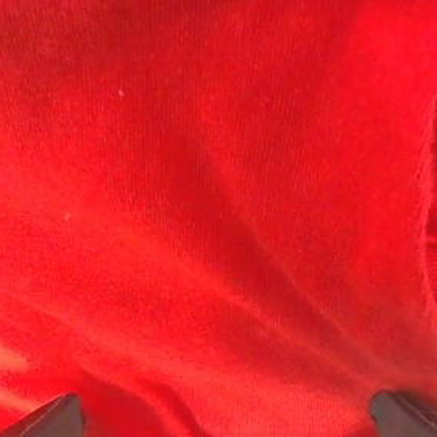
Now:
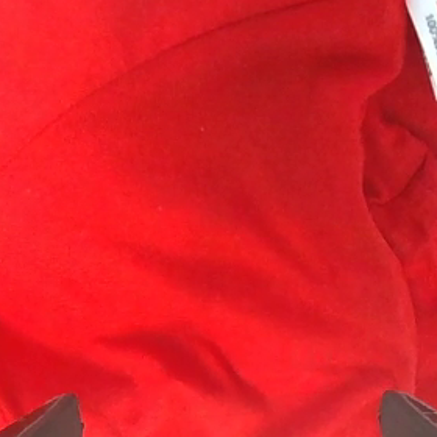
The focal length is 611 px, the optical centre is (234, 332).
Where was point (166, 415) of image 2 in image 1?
out of view
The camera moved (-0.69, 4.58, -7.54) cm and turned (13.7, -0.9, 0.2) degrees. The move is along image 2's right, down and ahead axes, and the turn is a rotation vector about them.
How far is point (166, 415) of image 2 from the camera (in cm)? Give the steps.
Match in image 1: out of view, so can't triangulate
Depth ≈ 23.0 cm
